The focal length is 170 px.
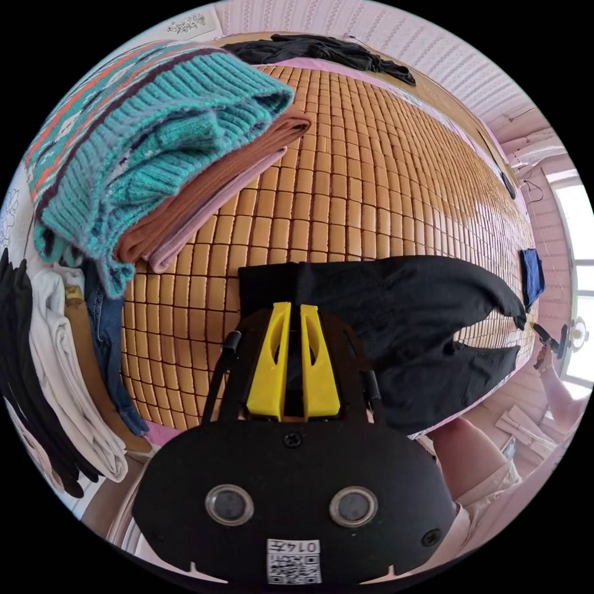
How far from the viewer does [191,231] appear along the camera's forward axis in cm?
20.7

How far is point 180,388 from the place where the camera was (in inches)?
9.23

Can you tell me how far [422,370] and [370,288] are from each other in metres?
0.208

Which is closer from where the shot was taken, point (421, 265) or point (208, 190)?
point (208, 190)

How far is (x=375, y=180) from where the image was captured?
26.3cm

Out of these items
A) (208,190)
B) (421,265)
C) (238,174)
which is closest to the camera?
(208,190)

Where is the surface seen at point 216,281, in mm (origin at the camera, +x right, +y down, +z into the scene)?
(-121, -31, 234)

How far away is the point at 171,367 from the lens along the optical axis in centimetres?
23.1

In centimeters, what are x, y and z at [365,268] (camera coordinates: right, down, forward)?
(9.8, -5.0, 24.6)

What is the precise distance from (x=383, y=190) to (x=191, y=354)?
1.436 ft

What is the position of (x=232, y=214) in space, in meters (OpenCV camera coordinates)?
(-0.102, -0.135, 0.235)

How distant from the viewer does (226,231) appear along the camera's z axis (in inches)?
9.21

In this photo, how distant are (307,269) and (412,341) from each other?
8.69 inches

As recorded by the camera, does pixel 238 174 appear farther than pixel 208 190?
Yes

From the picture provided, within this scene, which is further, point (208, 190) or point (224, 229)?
point (224, 229)

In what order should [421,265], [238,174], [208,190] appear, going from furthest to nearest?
[421,265], [238,174], [208,190]

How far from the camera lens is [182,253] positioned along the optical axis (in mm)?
226

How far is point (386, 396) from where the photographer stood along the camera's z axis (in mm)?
267

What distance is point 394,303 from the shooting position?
0.253m

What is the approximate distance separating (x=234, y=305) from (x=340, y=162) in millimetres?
308

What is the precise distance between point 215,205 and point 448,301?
1.441 feet

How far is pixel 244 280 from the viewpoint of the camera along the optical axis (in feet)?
0.760

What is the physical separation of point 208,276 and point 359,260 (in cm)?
23.2
